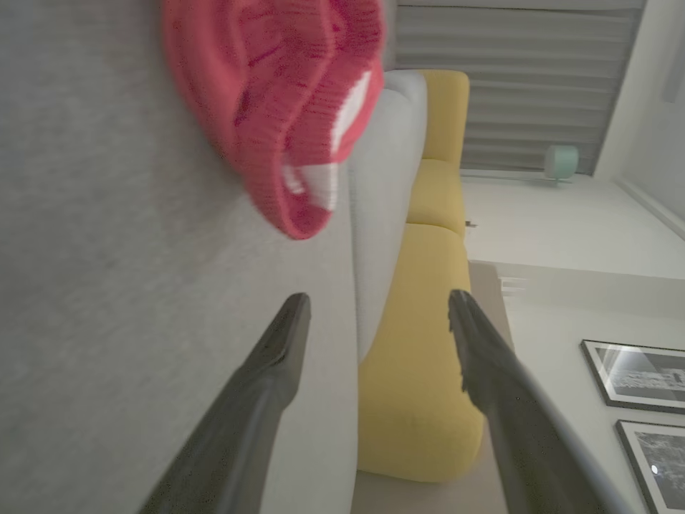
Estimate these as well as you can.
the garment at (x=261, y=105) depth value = 13.6 centimeters
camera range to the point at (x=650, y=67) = 280.6 centimeters
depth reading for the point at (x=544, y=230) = 239.5 centimeters
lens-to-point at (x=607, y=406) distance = 143.7 centimeters
